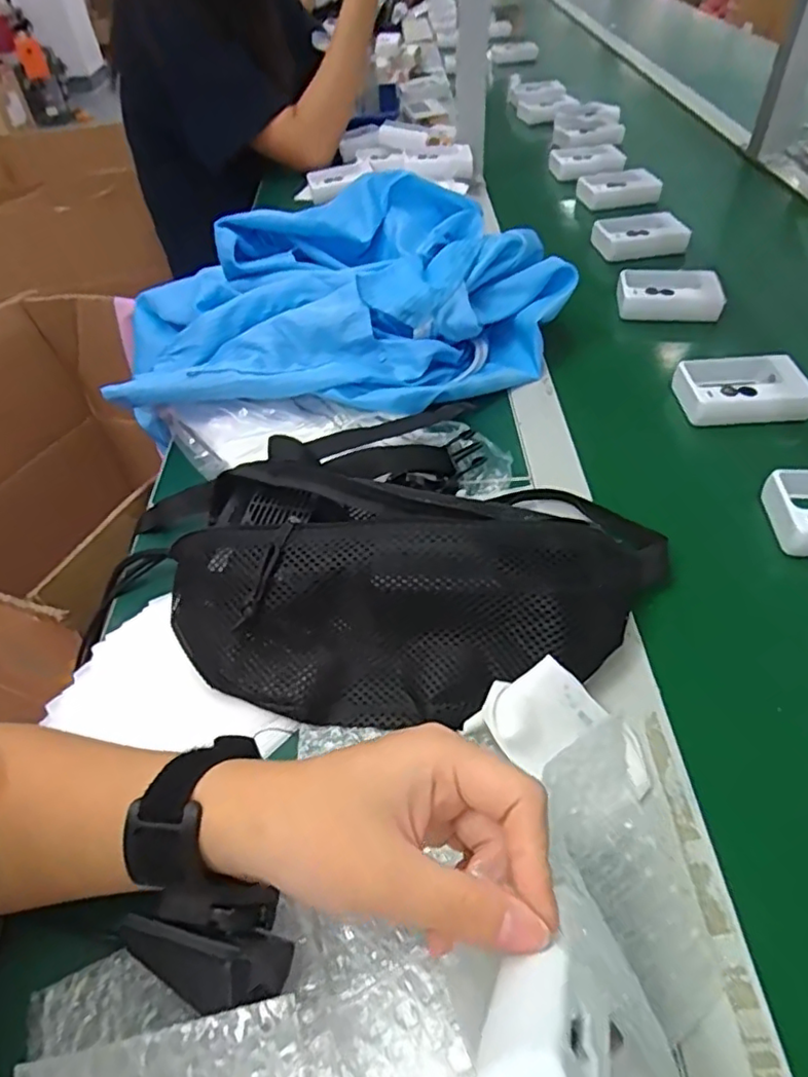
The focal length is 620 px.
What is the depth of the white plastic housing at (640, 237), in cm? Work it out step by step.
Edges: (591, 243), (690, 230)
Physical size ≈ 11.9 cm
Size in the image = √((690 − 591)² + (243 − 230)²) = 100 px
Depth = focal length × physical size / size in the image = 620 × 11.9 / 100 = 73.8 cm
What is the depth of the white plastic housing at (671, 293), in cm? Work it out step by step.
Edges: (616, 295), (725, 297)
Physical size ≈ 11.4 cm
Size in the image = √((725 − 616)² + (297 − 295)²) = 109 px
Depth = focal length × physical size / size in the image = 620 × 11.4 / 109 = 64.8 cm
